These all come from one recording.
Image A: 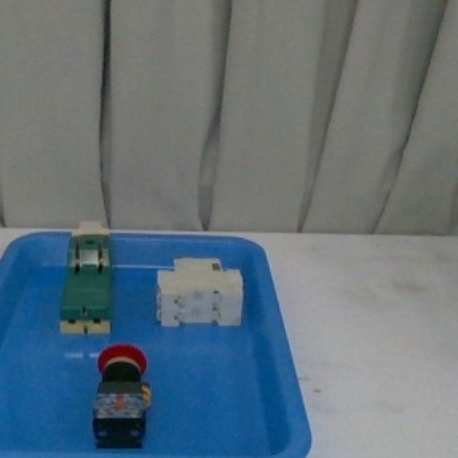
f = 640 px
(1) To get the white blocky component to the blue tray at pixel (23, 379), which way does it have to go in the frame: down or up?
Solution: down
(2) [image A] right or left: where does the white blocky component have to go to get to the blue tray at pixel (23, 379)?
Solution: left
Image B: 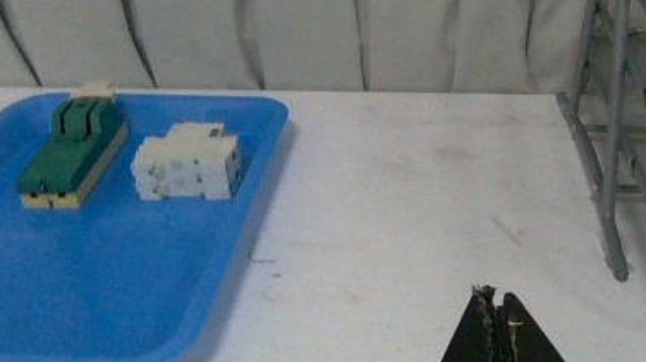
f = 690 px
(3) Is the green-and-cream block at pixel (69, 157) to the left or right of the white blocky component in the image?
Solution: left
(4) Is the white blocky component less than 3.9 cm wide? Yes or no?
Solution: No
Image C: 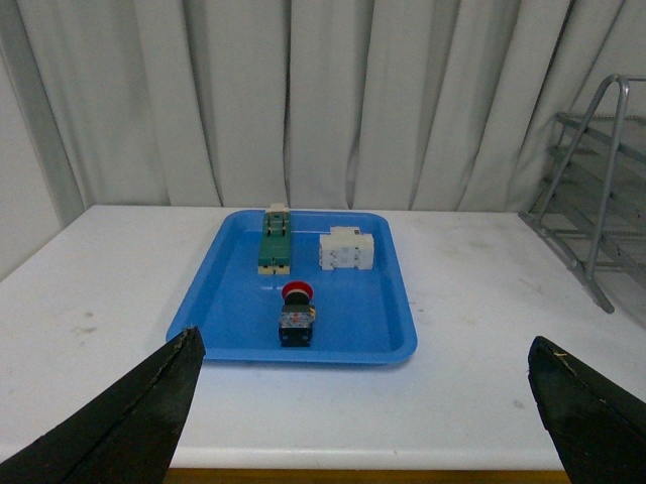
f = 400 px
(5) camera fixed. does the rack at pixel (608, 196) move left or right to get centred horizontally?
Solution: left
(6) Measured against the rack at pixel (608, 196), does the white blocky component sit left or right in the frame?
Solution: left
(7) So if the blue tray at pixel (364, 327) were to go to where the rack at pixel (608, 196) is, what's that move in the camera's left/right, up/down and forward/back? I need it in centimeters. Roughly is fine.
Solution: 32 right / 16 up / 3 forward
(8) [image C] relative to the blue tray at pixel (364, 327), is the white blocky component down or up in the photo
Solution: up
